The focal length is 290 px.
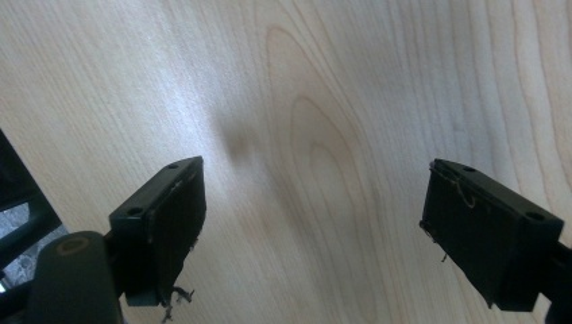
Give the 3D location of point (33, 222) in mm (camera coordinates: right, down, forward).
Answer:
(-296, 70, 342)

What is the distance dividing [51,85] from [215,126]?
6.8 cm

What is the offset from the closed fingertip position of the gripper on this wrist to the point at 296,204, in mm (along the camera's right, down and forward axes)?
(-4, 11, 22)

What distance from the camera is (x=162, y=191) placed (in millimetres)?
75

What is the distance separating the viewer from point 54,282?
54 mm

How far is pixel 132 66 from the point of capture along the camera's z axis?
117 mm

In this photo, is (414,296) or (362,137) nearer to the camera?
(362,137)

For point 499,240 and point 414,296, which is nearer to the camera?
point 499,240

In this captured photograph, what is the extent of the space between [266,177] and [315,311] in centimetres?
7.7

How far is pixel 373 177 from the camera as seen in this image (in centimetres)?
13.1

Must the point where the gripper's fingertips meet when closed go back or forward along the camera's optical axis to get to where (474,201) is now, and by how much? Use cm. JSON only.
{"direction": "back", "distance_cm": 3.9}

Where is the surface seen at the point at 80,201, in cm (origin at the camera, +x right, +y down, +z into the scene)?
(-9.4, 1.8, 13.3)

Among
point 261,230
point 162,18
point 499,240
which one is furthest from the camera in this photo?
point 261,230

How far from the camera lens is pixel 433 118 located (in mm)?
123

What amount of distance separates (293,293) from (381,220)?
0.188 ft

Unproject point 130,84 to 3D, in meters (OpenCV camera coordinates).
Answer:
(-0.063, -0.032, 0.119)

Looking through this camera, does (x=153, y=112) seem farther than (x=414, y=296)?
No

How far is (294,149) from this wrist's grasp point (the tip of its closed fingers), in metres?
0.02

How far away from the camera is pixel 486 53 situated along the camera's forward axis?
4.58 inches

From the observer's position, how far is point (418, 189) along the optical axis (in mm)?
133

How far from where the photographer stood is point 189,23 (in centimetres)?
11.3

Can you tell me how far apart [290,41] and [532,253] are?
0.10 m

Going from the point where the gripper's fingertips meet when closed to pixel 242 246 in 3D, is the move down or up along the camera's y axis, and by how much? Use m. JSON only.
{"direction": "down", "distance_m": 0.032}

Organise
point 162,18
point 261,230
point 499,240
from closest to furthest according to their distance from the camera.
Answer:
point 499,240, point 162,18, point 261,230

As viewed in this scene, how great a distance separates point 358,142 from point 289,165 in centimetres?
3.1

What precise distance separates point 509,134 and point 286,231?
107 millimetres

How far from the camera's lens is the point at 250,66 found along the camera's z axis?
11.7 centimetres
